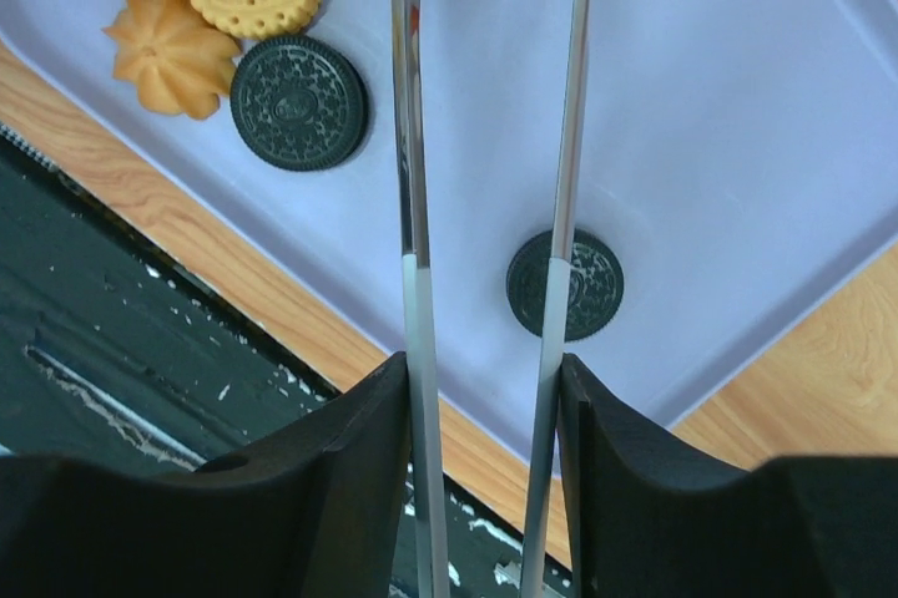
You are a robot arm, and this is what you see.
1. Which vertical rule-of-thirds line is the smooth lilac tray seen at <778, 112> farther from: right or left?
Left
2. Would the NumPy slice img[:, img.shape[1] // 2:] include the part of the smooth lilac tray seen at <778, 112>?
Yes
